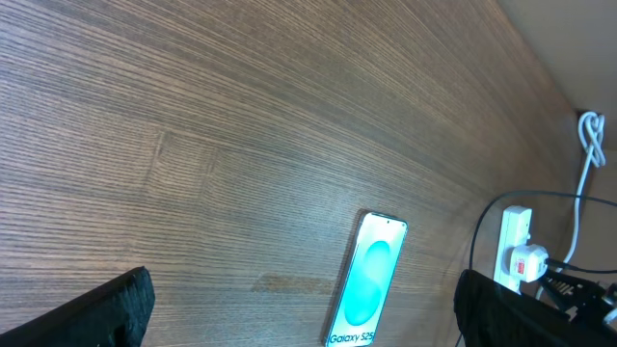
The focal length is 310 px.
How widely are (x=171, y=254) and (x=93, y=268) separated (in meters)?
0.045

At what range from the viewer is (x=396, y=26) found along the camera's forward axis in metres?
0.302

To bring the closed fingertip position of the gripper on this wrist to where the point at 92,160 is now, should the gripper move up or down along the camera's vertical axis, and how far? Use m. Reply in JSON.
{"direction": "up", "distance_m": 0.042}

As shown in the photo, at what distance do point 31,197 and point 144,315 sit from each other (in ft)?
0.437

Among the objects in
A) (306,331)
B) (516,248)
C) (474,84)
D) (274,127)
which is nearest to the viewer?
(274,127)

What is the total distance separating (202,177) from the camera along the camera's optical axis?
0.220m

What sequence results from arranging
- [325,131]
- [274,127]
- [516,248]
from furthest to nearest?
[516,248] → [325,131] → [274,127]

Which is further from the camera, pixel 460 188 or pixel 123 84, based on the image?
pixel 460 188

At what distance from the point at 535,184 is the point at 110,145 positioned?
0.641m

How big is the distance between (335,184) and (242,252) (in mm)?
102

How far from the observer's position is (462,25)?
1.182ft

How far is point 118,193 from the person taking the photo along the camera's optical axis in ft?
0.630

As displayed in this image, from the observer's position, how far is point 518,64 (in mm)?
449

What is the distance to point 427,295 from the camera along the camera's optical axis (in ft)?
1.337

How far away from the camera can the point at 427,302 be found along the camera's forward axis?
0.410 metres

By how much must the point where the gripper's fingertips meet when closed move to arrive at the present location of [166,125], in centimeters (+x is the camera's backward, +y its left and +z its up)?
(-10.6, 9.1, 6.5)

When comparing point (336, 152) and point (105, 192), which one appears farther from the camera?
point (336, 152)

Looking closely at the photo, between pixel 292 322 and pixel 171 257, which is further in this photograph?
pixel 292 322

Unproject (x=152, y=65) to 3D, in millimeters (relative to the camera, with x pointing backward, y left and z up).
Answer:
(-192, 96, 68)

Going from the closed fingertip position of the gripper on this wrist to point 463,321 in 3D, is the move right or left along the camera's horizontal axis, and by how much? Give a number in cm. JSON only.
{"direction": "right", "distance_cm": 4.6}

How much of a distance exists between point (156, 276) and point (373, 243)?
20.1 centimetres

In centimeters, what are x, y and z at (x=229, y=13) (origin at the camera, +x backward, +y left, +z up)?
(-21.3, 5.4, 11.0)

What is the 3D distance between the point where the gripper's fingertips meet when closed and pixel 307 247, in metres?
0.190

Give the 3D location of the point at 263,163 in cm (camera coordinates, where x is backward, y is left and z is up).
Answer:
(-24.5, 3.5, 0.9)

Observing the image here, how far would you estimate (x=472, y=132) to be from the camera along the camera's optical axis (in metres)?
0.408

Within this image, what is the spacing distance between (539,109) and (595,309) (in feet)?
1.016

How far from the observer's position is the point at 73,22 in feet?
0.550
